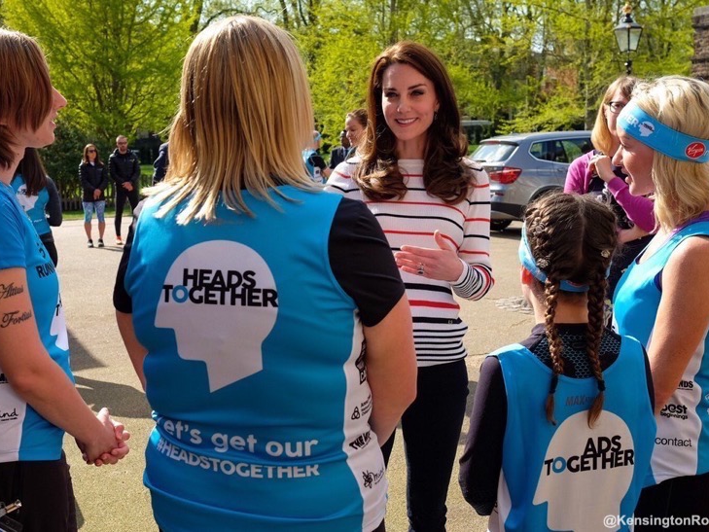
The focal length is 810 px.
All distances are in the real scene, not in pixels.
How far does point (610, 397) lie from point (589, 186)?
2.37m

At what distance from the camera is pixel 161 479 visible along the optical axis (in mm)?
1813

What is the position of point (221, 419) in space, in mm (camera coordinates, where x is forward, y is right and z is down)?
(1703, -279, 322)

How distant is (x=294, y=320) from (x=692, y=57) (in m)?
20.7

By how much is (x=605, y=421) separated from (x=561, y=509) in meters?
0.26

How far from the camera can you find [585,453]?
6.94 ft

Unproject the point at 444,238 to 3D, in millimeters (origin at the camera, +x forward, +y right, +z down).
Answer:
(2946, 327, -98)

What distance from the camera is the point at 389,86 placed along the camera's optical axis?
3095 mm

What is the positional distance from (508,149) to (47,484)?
1321 cm

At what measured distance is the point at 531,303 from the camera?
90.1 inches

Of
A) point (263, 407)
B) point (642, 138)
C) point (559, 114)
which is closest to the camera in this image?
point (263, 407)

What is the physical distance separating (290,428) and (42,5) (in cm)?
2831

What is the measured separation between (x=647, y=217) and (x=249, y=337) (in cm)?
264

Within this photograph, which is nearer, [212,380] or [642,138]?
[212,380]

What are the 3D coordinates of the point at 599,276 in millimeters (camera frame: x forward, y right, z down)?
(2119, 636, 28)

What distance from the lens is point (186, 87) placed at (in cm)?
180

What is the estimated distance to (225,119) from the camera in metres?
1.73

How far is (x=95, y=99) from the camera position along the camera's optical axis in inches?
1080

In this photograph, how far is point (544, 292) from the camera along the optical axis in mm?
2194

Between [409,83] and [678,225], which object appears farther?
[409,83]

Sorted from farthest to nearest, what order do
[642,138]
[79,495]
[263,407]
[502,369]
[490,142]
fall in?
[490,142] > [79,495] > [642,138] > [502,369] > [263,407]

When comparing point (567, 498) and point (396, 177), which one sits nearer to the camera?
point (567, 498)

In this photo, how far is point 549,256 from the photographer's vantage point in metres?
2.12
